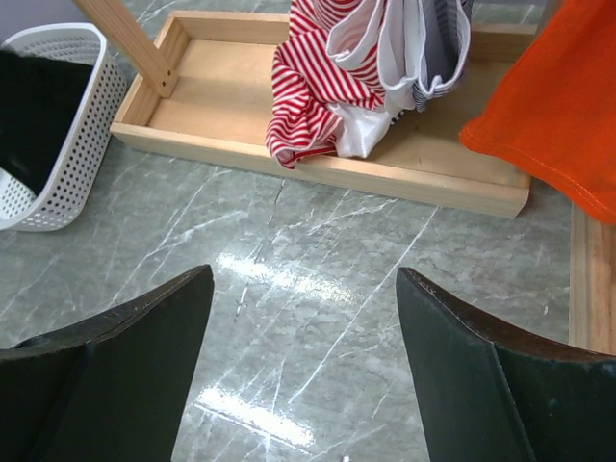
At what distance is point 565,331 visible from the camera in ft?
1.268

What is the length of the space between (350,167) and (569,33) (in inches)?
10.35

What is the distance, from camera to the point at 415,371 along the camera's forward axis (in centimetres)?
12.2

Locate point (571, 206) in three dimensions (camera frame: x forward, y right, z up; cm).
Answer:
(42.6, 29.1, 2.6)

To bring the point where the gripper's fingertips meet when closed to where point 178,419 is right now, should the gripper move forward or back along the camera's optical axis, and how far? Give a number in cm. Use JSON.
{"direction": "back", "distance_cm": 3.3}

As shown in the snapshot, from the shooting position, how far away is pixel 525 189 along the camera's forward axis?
39.3 centimetres

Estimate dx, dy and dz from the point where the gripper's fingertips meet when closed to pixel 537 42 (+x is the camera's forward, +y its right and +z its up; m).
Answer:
(0.068, 0.134, 0.126)

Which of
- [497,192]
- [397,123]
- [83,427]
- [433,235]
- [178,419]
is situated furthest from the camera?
[397,123]

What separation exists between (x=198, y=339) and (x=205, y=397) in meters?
0.363

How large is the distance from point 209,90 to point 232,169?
0.155 meters

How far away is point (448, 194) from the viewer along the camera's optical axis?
43.0 centimetres

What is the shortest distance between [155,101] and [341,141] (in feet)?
1.131

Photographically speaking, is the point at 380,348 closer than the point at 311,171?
Yes

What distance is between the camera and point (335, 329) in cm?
44.0

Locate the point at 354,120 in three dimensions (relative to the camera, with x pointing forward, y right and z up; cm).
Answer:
(45.7, 4.7, 13.1)

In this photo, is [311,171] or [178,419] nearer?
[178,419]

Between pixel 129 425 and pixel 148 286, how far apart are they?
0.469m

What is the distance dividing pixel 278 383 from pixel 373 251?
0.190 metres

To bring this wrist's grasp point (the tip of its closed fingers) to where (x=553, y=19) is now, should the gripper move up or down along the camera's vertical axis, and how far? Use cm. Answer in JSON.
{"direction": "up", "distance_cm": 13.3}

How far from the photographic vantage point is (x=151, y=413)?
3.80 inches

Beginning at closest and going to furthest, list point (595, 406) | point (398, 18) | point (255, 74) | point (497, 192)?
point (595, 406), point (398, 18), point (497, 192), point (255, 74)

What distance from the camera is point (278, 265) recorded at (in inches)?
19.02

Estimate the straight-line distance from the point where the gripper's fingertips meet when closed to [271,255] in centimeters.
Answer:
34.4

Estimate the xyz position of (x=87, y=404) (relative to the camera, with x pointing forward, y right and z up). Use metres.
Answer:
(0.070, -0.043, -0.033)

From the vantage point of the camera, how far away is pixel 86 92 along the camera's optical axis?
54.4 cm

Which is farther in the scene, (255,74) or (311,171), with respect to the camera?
(255,74)

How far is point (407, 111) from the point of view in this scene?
1.656 ft
